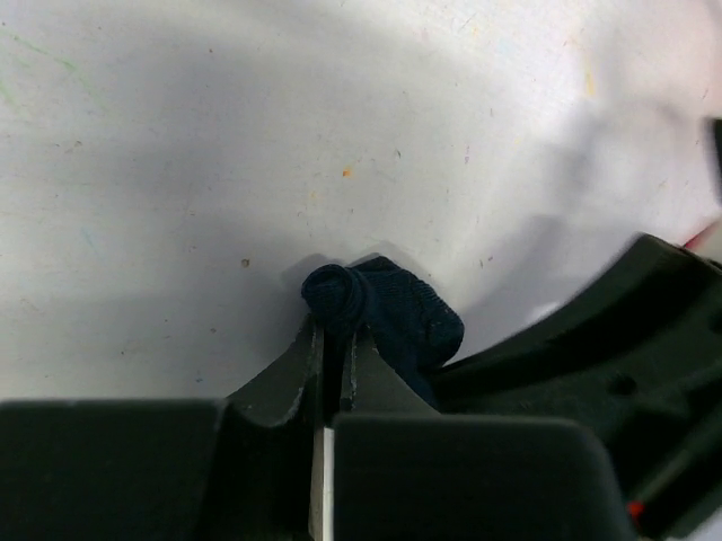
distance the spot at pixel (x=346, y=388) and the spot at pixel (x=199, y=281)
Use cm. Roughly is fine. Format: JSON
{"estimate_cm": 6}
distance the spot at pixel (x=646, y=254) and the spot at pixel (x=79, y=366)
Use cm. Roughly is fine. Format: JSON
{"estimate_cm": 19}
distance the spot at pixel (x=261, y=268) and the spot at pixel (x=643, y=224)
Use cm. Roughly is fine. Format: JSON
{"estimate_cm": 29}
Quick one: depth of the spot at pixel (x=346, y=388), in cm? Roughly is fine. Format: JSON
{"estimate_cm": 9}
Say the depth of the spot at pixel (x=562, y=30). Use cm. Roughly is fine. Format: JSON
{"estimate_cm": 18}
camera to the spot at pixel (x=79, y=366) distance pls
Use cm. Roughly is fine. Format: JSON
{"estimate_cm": 12}
